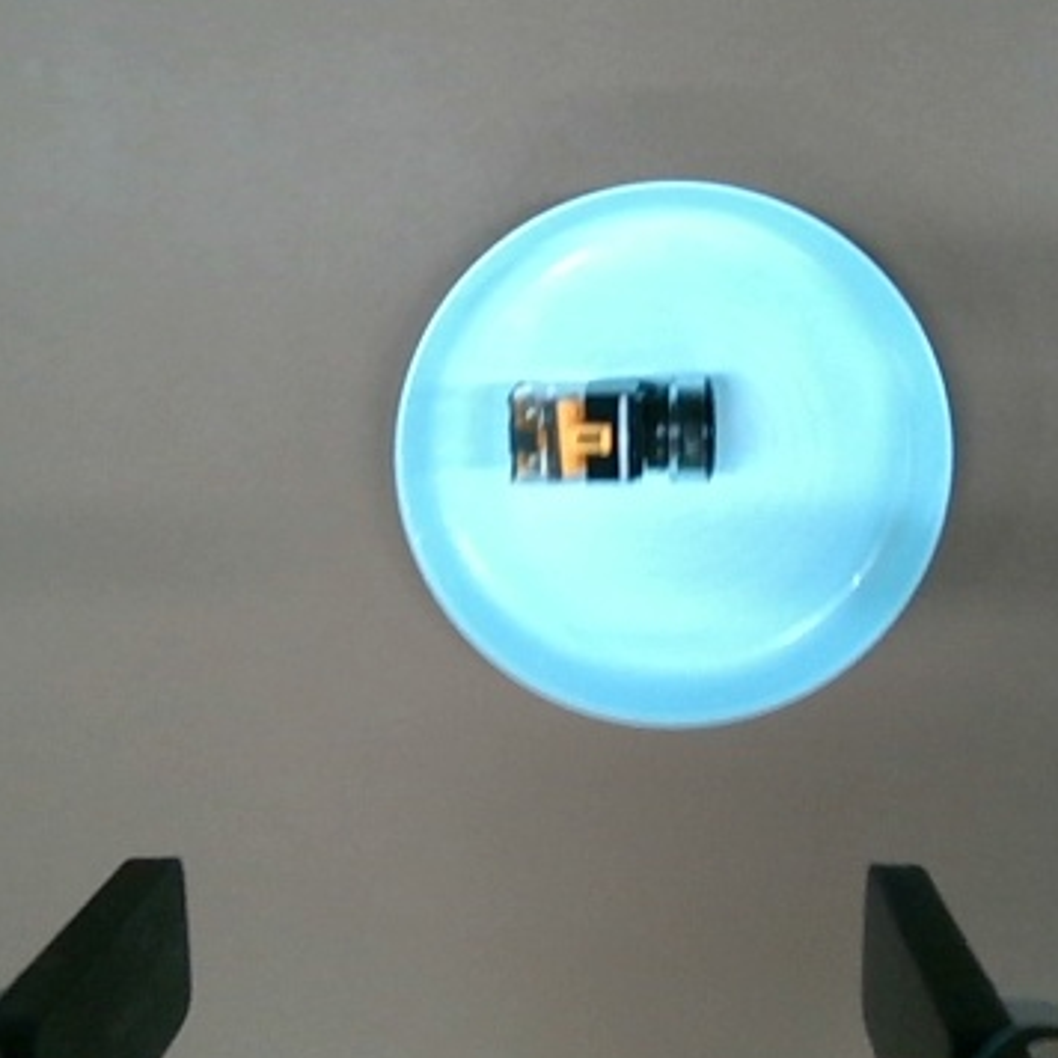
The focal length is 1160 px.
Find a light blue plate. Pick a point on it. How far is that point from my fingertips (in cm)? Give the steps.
Where the fingertips would meet: pixel (525, 926), depth ≈ 16.4 cm
Light blue plate: pixel (658, 598), depth ≈ 41.0 cm
Ahead = object depth − fingertip depth = 41.0 − 16.4 = 24.6 cm
Right of the fingertips ≈ 3.2 cm
Down from the fingertips ≈ -2.4 cm
Total distance = √(ahead² + right² + down²) = √(24.6² + 3.2² + (-2.4)²) = 24.9 cm
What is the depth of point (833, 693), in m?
0.42
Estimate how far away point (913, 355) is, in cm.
37.4
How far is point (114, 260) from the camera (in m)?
0.40
